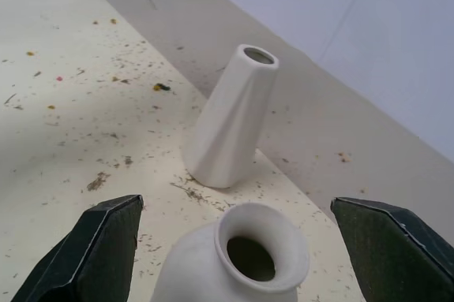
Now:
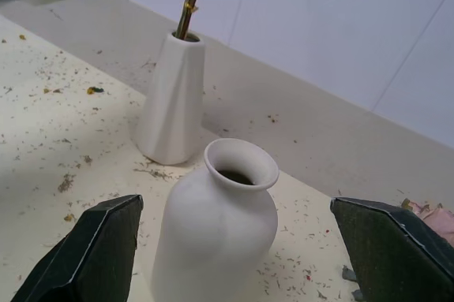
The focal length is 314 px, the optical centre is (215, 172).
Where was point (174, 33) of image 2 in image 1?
[246, 50]
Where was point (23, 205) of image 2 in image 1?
[48, 195]
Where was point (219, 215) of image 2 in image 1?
[214, 301]
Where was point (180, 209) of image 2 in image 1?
[176, 272]
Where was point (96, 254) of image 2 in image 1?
on the gripper
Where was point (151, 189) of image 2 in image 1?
[181, 211]
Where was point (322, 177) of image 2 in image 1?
hidden
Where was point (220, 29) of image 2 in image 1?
[314, 45]
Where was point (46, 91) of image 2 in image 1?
[114, 79]
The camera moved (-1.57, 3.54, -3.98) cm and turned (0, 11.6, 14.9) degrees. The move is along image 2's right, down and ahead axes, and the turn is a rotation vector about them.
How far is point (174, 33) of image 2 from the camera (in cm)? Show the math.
Match in image 1: (246, 50)
Lens distortion: small
Without the rotation = (246, 50) rotated by (0, -11.6, -14.9) degrees = (150, 53)
Parallax in x = 150 − 174 = -24 px
Pixels from centre = 150 − 215 = -65 px
Depth = (focal length × move right − pixels from centre × move ahead) / parallax = (314 × (-1.57) − (-65) × (-3.98)) / (-24) = (-492.98 − 258.7) / (-24) = -751.68 / (-24) = 31.3 cm
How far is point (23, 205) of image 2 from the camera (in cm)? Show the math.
Match in image 1: (48, 195)
Lens distortion: small
Without the rotation = (48, 195) rotated by (0, -11.6, -14.9) degrees = (-30, 255)
Parallax in x = -30 − 23 = -53 px
Pixels from centre = -30 − 215 = -245 px
Depth = (focal length × move right − pixels from centre × move ahead) / parallax = (314 × (-1.57) − (-245) × (-3.98)) / (-53) = (-492.98 − 975.1) / (-53) = -1468.08 / (-53) = 27.7 cm
